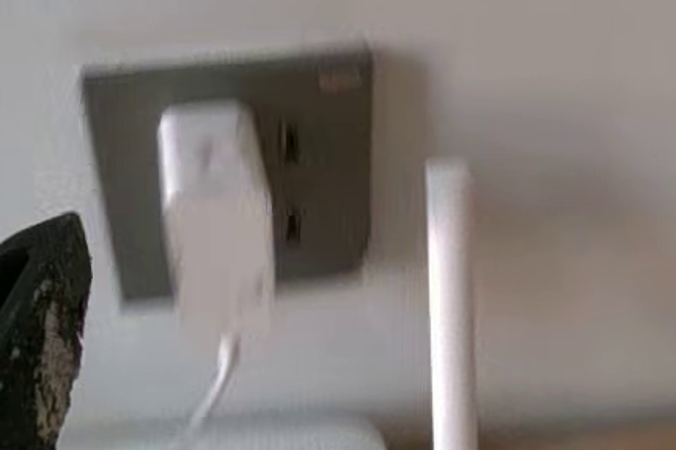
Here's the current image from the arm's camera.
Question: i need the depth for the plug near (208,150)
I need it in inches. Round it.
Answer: 11 inches

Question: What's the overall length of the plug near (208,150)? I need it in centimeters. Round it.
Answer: 7 centimeters

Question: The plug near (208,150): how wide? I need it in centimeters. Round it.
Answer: 3 centimeters

